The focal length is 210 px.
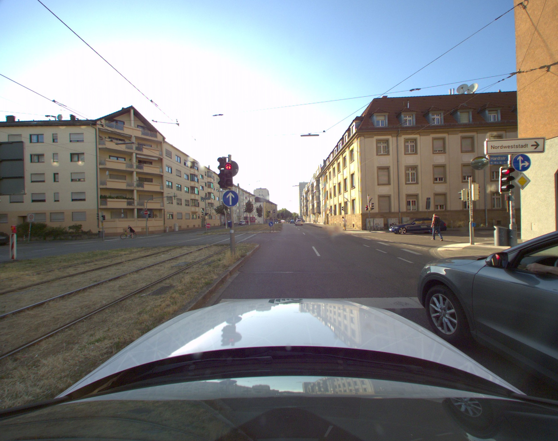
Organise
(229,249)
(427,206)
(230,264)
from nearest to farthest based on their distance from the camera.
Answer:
1. (230,264)
2. (229,249)
3. (427,206)

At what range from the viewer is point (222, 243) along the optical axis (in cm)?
1372

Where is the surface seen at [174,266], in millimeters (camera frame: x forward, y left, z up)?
(6792, 3545, -1514)

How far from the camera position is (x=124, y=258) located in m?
8.72

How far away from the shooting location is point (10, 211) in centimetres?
2952

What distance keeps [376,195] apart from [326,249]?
17.5m

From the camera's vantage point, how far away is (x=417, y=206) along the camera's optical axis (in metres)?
25.1

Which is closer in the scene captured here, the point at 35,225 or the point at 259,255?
the point at 259,255

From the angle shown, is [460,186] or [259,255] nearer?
[259,255]

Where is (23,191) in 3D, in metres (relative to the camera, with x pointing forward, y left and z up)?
(7.18, 8.92, 0.95)

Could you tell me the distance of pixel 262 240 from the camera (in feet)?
48.3

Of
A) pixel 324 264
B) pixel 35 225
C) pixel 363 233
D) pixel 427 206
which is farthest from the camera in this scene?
pixel 35 225

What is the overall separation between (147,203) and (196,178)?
16874mm

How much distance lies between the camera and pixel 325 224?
45689 millimetres

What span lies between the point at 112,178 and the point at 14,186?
29269 millimetres

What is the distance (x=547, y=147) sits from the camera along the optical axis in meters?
7.45

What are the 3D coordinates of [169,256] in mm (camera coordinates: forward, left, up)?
(9033, 4898, -1614)

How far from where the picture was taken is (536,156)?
7.87 metres

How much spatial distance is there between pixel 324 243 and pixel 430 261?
10092 mm

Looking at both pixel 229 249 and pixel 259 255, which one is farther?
pixel 229 249

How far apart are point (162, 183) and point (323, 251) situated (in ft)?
111

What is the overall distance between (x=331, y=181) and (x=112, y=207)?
3515 cm

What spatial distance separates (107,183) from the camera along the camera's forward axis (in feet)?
95.1
